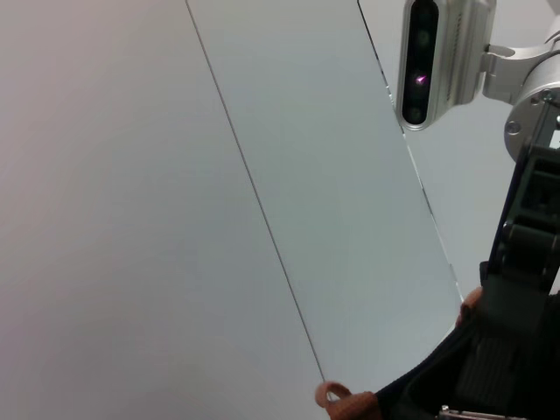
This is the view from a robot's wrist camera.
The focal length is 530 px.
From the viewpoint of this photo, the point at (433, 183) is 89.6 centimetres away.
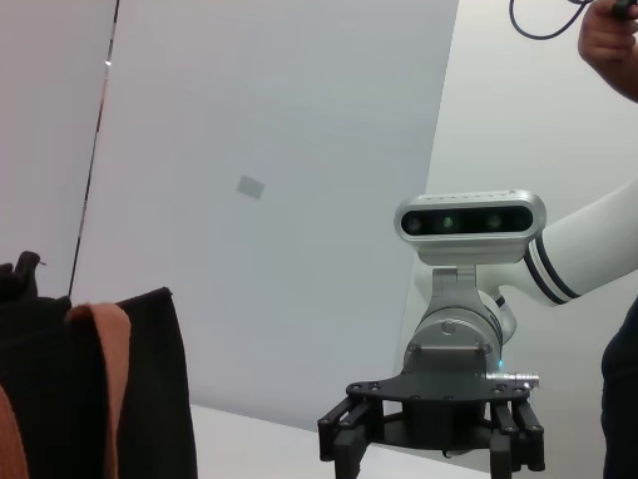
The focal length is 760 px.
From the viewpoint of this photo, the point at (547, 361) is 186.6 centimetres away.
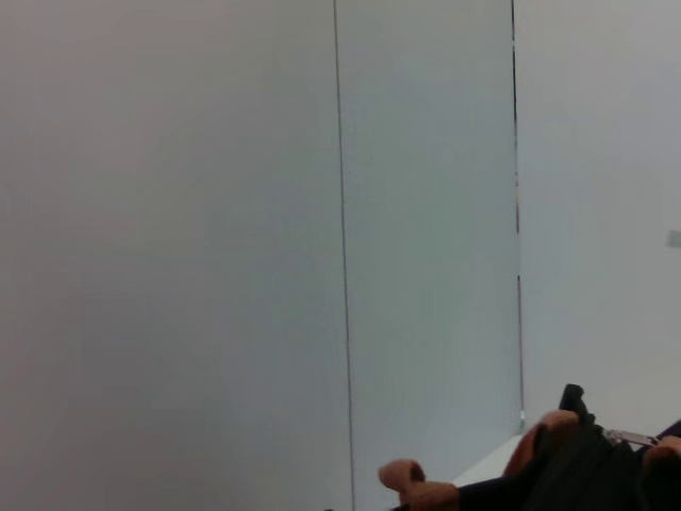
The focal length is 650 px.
From the viewpoint of this photo, the point at (393, 232) is 63.3 centimetres away.
